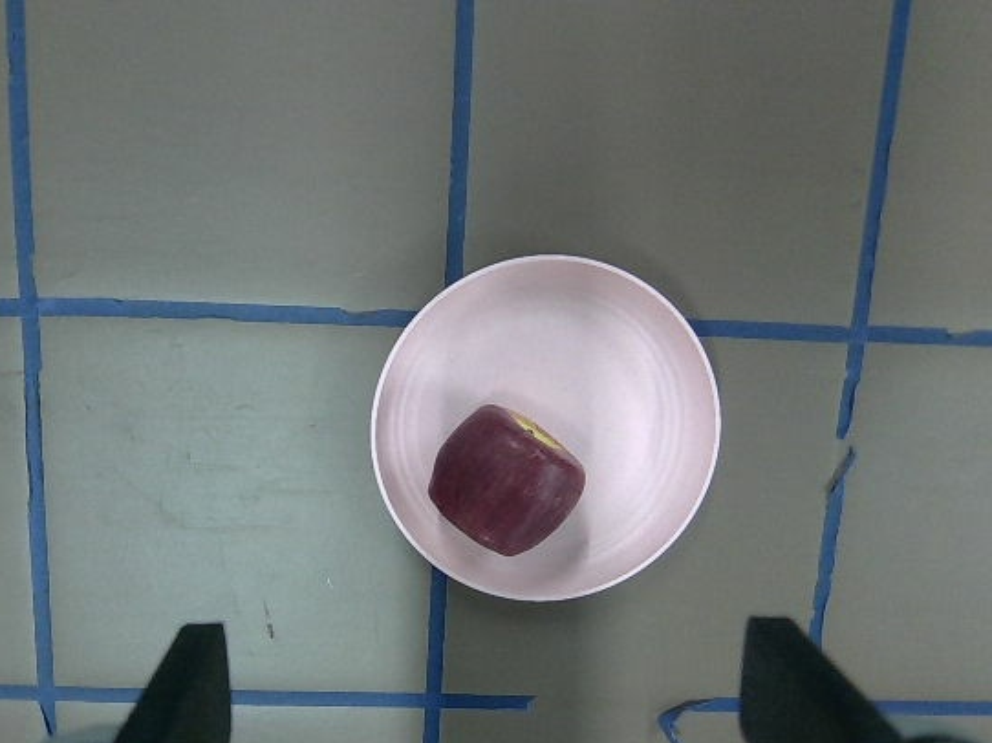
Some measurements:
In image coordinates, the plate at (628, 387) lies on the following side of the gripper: right.
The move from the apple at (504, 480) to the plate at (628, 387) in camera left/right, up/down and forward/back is 7.9 cm to the right, 5.1 cm up and 7.0 cm forward.
